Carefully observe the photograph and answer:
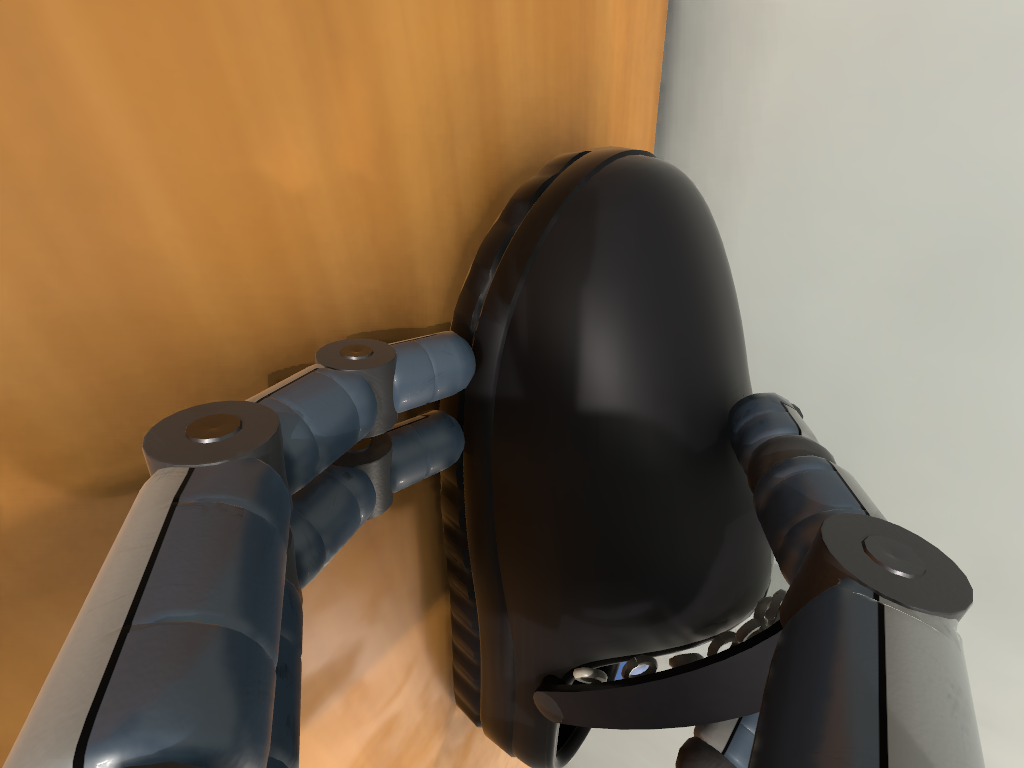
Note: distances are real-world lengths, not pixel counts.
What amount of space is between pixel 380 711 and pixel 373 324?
0.484ft

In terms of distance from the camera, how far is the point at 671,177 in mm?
133

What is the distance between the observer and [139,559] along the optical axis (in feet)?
0.164

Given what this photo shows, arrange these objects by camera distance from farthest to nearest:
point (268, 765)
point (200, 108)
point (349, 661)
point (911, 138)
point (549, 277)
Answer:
point (911, 138)
point (349, 661)
point (549, 277)
point (200, 108)
point (268, 765)

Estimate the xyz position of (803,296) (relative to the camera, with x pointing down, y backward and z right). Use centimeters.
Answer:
(-4.1, -22.5, 13.5)

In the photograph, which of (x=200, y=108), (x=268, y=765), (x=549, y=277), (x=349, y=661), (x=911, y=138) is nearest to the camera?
(x=268, y=765)

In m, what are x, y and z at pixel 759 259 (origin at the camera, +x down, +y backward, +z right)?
(-0.059, -0.229, 0.117)

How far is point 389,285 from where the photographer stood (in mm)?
119

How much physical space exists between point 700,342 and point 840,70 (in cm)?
14.0

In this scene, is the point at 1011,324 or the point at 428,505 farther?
the point at 1011,324

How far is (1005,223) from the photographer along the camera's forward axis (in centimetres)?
17.3

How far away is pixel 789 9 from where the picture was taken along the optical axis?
179 millimetres

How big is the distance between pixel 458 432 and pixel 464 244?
0.053 meters

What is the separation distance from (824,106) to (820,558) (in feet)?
0.617

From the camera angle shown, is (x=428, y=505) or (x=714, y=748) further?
(x=428, y=505)

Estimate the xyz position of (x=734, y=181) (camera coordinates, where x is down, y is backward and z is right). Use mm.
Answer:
(-91, -219, 100)

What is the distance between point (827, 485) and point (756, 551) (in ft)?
0.185

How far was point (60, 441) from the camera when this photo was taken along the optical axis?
7.7cm

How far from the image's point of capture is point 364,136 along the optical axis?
0.334ft

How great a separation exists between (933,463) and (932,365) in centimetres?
5.2

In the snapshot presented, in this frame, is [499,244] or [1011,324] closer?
[499,244]

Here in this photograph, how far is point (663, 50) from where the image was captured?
19.2 centimetres

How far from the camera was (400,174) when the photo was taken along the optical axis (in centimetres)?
11.2
